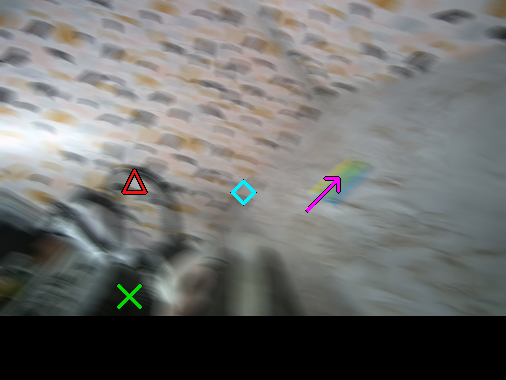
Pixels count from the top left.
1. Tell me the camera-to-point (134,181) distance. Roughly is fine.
67 cm.
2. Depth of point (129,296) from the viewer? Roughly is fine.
20 cm.
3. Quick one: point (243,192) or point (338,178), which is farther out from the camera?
Point (243,192).
